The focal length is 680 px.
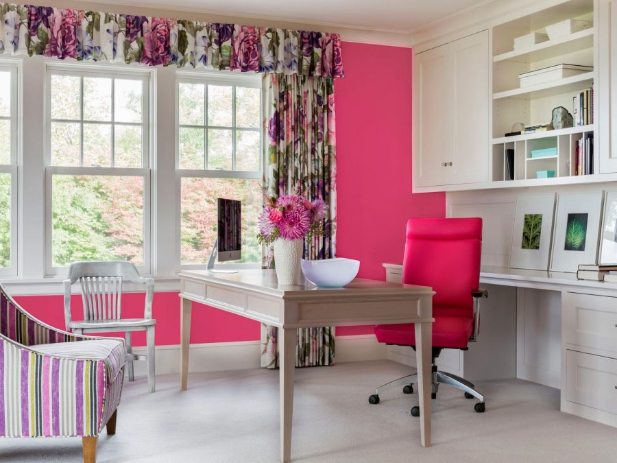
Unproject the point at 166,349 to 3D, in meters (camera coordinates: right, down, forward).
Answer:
(-1.01, 0.83, 4.77)

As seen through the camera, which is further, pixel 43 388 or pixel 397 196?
pixel 397 196

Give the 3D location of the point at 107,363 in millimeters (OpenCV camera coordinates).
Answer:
(-818, 537, 2744)

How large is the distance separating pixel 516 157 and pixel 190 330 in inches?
98.6

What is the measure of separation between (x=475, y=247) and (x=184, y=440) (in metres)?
2.01

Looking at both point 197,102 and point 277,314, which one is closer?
point 277,314

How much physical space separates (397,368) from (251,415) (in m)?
1.62

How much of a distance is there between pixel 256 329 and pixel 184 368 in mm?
865

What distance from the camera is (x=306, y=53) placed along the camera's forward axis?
16.5 feet

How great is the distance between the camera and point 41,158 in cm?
452

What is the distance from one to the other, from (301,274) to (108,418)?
47.2 inches

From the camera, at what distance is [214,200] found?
5.01 metres

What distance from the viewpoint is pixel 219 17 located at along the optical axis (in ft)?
16.0

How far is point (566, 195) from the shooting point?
443cm

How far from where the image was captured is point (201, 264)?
4968 millimetres

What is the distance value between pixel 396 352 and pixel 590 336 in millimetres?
1850

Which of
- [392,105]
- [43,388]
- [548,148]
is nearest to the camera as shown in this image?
[43,388]

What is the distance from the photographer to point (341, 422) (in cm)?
354

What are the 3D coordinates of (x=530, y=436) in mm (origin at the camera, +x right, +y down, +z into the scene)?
(1087, 1002, 3326)

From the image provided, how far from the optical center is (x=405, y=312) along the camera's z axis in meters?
3.03

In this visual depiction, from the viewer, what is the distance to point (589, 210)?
4226mm

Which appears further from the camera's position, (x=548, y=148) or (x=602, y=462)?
(x=548, y=148)

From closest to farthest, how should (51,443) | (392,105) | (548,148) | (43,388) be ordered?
1. (43,388)
2. (51,443)
3. (548,148)
4. (392,105)
